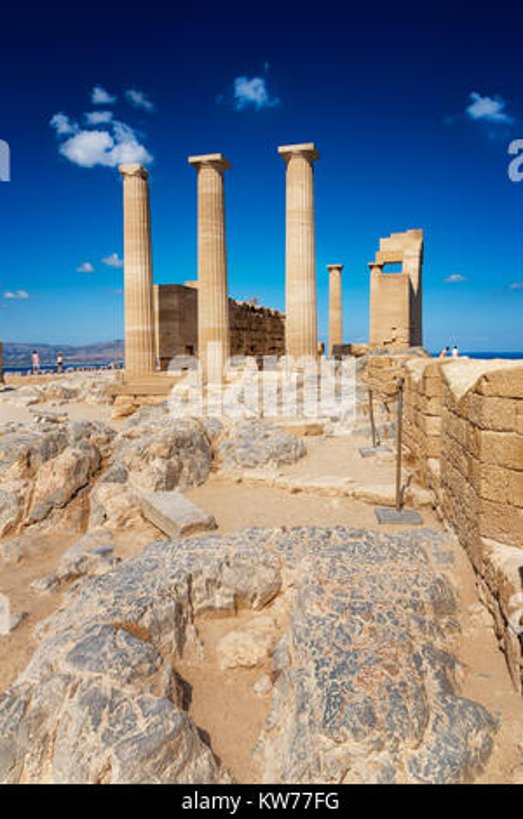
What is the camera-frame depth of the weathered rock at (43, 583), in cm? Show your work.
Edges: (30, 587), (59, 579)
Physical size across the line of sight: about 36.9 cm
Apparent size = sqrt((59 - 30)^2 + (587 - 579)^2) = 30 px
Focal length: about 480 px
Distance = focal length * physical size / apparent size = 480 * 36.9 / 30 = 590.4 cm
